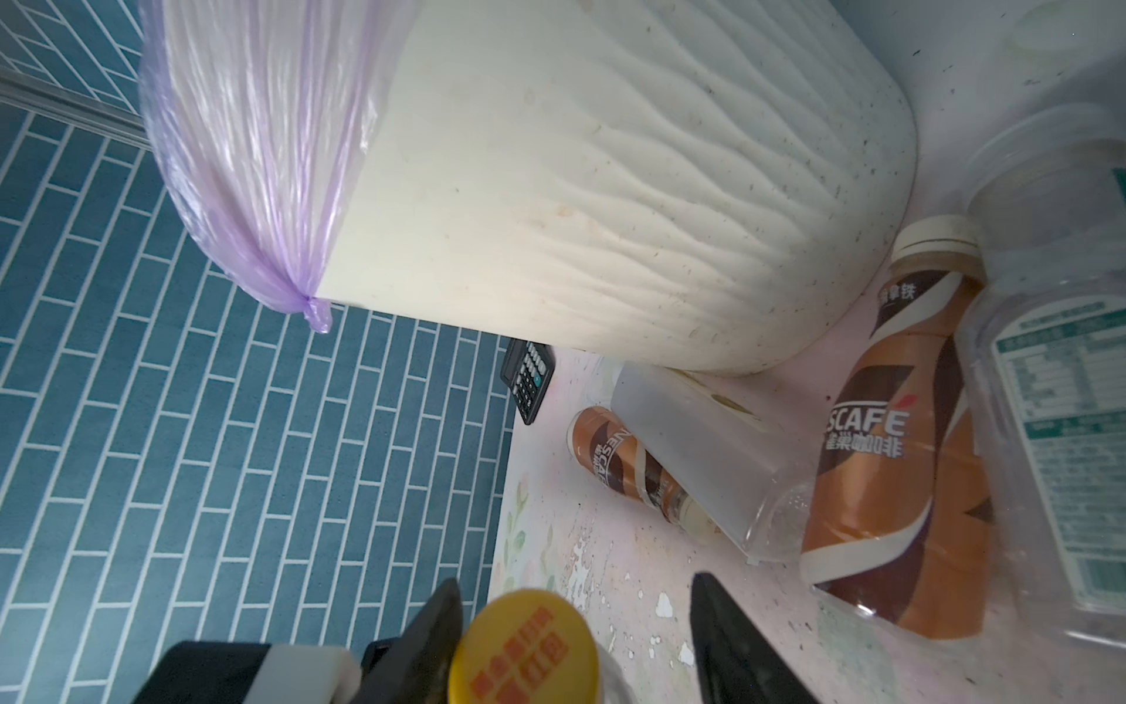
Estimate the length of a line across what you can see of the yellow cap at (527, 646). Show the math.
Actual size ≈ 2.7 cm
Edges: (457, 646), (597, 646)
Size in the image = 597 − 457 = 140 px
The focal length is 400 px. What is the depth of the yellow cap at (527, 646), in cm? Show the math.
Depth = focal length × actual size ÷ size in the image = 400 × 2.7 ÷ 140 = 7.7 cm
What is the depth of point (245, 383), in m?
0.66
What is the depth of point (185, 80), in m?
0.11
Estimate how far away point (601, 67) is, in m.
0.13
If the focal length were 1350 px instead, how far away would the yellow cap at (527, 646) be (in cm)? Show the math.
Depth = focal length × actual size ÷ size in the image = 1350 × 2.7 ÷ 140 = 26.0 cm
